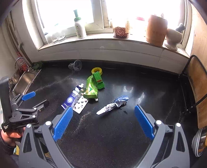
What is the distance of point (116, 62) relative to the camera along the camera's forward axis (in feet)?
1.37

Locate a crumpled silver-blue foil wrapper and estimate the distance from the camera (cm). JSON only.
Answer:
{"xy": [114, 104], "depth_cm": 28.8}

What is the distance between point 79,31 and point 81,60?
0.19m

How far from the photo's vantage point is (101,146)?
0.22 metres

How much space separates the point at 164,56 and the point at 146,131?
0.39m

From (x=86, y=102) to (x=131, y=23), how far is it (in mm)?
457

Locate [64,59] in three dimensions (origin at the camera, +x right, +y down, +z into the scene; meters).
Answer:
(-0.286, -0.183, 0.504)

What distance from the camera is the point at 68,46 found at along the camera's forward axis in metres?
0.41

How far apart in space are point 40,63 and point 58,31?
0.39 m

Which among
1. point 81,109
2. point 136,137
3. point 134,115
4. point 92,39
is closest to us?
point 136,137

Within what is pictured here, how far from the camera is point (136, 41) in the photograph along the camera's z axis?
298mm

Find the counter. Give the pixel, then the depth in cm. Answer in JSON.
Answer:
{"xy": [155, 80], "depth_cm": 37.2}

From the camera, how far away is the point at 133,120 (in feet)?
0.89

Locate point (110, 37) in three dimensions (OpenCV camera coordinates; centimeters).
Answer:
(3.0, -22.9, 33.2)

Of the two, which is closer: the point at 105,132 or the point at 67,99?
the point at 105,132

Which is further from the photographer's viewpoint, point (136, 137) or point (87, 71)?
point (87, 71)

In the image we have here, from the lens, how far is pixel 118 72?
427 millimetres

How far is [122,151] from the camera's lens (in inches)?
7.97

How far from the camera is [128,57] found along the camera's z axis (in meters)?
0.38
